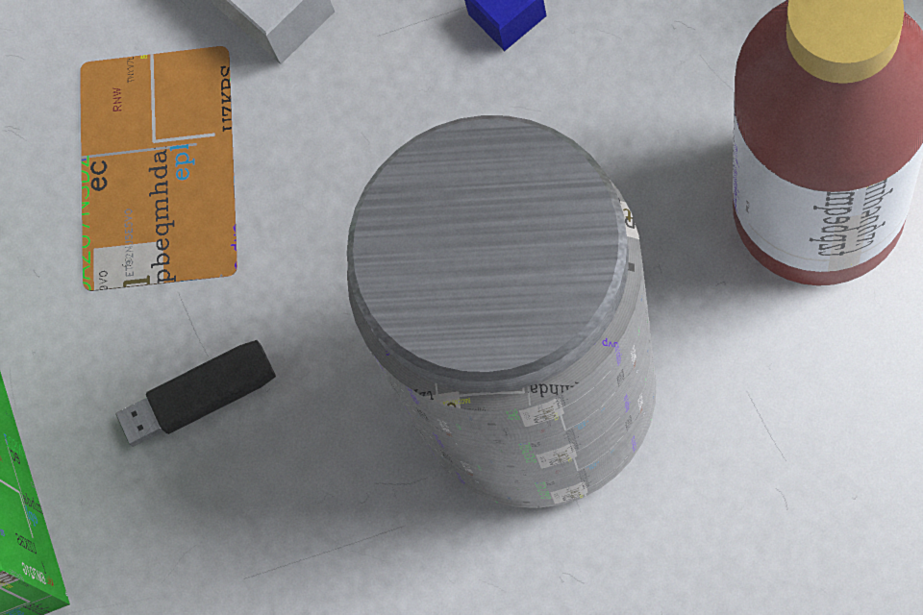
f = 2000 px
Is the bottle at x=827, y=136 less than 1 m out from the lens? (Y/N) -> Y
I need to know if point x=764, y=170 is closer than 0.2 m to the camera. (Y/N) -> N
From the camera, how far is the jar at x=507, y=307 (metres)? A rough figure will do. Use a full sentence. -> The camera is separated from the jar at x=507, y=307 by 0.51 m.
Can you measure the jar at x=507, y=307 to the USB stick at x=197, y=393 (metres)? A rough figure will do. Use a full sentence. -> Between the jar at x=507, y=307 and the USB stick at x=197, y=393, the distance is 0.18 m.
Camera-to-USB stick at x=197, y=393 range (metres)? A rough figure will do. Use a full sentence. -> The distance from the camera to the USB stick at x=197, y=393 comes out to 0.66 m.
Could you work out the distance between the bottle at x=827, y=136 and point x=418, y=313 (metres)? A rough figure will do. Use a full sentence. -> The direct distance between the bottle at x=827, y=136 and point x=418, y=313 works out to 0.13 m.
Work out how far the card at x=157, y=169 is from the camera's viewpoint. (Unit: metres) A rough figure will do. Use a full sentence. -> The camera sees the card at x=157, y=169 at a depth of 0.70 m.
